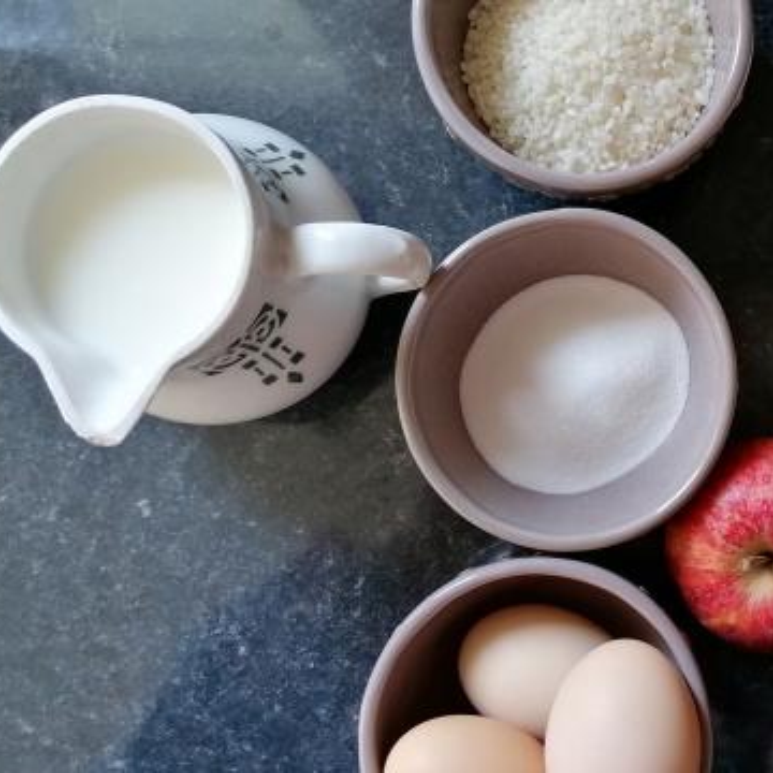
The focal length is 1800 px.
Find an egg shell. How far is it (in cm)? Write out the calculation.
Pixel: (522, 662)
Edges: (471, 703), (582, 617)
Span in pixels = √((582 − 471)² + (703 − 617)²) = 140 px
Actual span ≈ 5.0 cm
Distance = focal length × actual span / span in pixels = 1800 × 5.0 / 140 = 64.3 cm
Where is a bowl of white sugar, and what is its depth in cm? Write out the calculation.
Pixel: (567, 381)
Edges: (469, 518), (666, 239)
Span in pixels = √((666 − 469)² + (518 − 239)²) = 342 px
Actual span ≈ 12.6 cm
Distance = focal length × actual span / span in pixels = 1800 × 12.6 / 342 = 66.3 cm
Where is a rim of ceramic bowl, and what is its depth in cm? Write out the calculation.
Pixel: (701, 454)
Edges: (417, 462), (722, 308)
Span in pixels = √((722 − 417)² + (462 − 308)²) = 342 px
Actual span ≈ 12.0 cm
Distance = focal length × actual span / span in pixels = 1800 × 12.0 / 342 = 63.2 cm
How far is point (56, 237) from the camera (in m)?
0.60
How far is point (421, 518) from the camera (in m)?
0.70
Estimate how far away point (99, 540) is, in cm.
69.1
